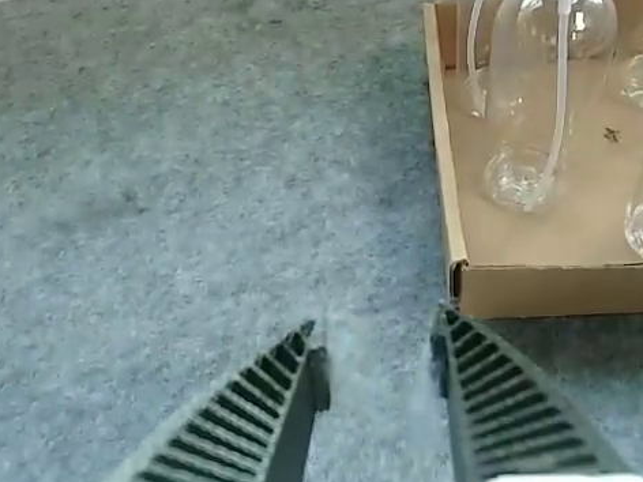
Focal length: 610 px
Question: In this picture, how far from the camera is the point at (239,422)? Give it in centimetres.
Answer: ~9.8 centimetres

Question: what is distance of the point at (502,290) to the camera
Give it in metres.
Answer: ~0.218 metres

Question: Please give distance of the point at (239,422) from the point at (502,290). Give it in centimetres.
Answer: ~14.4 centimetres

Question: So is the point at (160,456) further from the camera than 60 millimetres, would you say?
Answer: yes

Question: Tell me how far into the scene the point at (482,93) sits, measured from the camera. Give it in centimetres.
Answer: ~30.2 centimetres

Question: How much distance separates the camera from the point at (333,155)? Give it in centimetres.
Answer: ~29.9 centimetres

